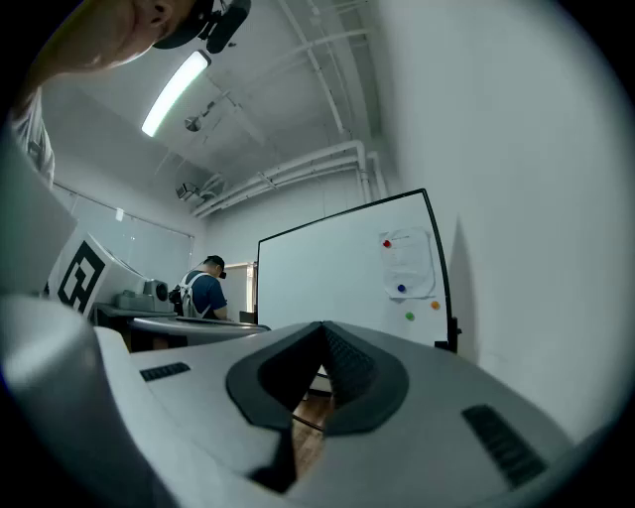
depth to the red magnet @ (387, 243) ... 64.0cm.
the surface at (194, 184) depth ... 234.9cm.
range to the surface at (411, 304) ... 54.0cm.
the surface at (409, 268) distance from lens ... 57.0cm.
